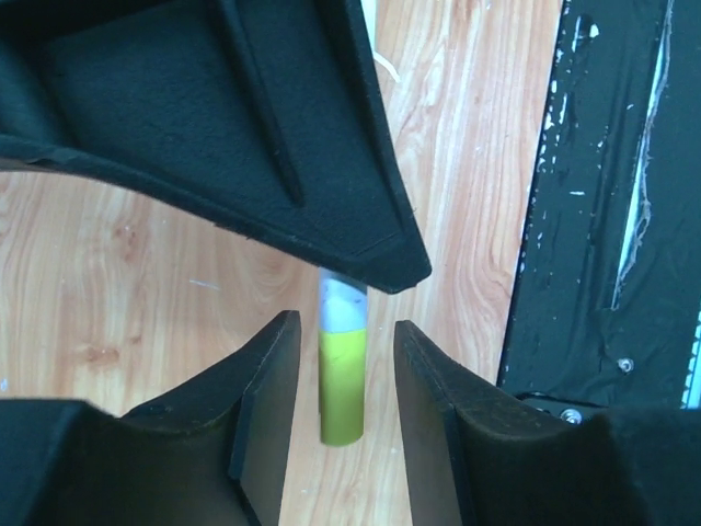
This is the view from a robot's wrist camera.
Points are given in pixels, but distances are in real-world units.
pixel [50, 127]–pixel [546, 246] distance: 30.0 cm
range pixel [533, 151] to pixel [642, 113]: 7.2 cm
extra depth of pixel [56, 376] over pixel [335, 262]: 23.9 cm
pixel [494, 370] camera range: 32.1 cm
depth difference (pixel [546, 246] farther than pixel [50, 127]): 24.2 cm
